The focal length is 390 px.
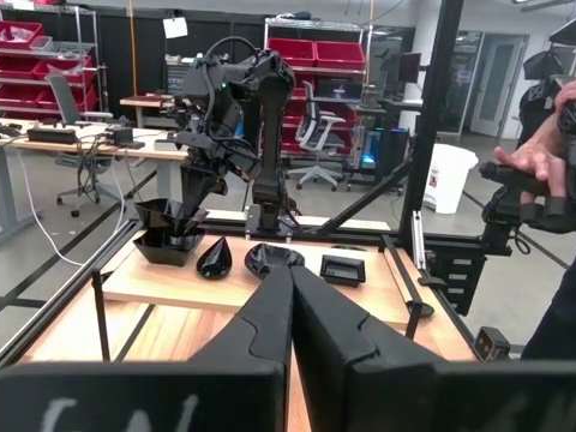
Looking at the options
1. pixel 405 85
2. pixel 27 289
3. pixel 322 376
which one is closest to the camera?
pixel 322 376

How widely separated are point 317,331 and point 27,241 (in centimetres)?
313.6

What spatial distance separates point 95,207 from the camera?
3272 mm

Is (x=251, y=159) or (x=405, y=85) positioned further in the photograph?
(x=405, y=85)

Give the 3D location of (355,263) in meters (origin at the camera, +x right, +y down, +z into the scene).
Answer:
(0.098, 0.070, 0.579)

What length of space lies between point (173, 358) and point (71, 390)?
610 millimetres

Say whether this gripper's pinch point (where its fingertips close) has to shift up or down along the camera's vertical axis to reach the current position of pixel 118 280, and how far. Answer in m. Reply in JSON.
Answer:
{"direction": "down", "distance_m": 0.067}

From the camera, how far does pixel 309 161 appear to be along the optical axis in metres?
4.610

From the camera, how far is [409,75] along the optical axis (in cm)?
381.3

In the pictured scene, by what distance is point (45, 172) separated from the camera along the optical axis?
387.1 centimetres

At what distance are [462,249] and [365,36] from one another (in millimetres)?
3648

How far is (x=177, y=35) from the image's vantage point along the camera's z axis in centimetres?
438.9

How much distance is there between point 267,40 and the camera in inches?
159.02

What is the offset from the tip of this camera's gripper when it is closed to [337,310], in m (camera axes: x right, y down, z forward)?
(0.008, -0.001, -0.031)

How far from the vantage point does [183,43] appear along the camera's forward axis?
14.510 feet

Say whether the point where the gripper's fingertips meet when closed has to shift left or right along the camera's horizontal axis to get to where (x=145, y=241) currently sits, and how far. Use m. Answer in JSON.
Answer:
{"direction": "left", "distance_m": 0.212}

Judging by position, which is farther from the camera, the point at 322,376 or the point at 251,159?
the point at 251,159

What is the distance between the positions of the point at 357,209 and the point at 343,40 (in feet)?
11.900

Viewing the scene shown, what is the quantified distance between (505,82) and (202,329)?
5.388 meters

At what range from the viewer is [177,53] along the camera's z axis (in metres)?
4.449

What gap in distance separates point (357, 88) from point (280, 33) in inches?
39.77

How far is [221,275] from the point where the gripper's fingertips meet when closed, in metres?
0.442

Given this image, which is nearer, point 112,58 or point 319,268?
point 319,268

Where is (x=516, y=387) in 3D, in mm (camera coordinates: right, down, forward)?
(20, 15, 36)

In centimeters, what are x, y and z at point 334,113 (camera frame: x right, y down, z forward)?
(48.0, -108.8, 418.5)

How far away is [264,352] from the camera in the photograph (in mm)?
61

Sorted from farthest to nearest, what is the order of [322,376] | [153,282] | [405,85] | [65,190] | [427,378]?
[405,85], [65,190], [153,282], [322,376], [427,378]
